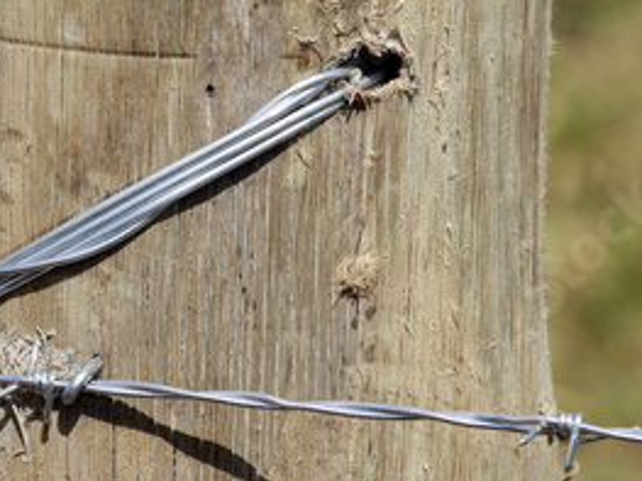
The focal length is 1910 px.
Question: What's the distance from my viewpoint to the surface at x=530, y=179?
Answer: Depth: 48.3 cm.

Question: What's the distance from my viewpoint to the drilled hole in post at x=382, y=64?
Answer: Looks like 46.7 cm.

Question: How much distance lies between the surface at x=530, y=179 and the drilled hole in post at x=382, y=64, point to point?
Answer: My estimate is 5.1 cm.

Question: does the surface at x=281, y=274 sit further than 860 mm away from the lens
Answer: no

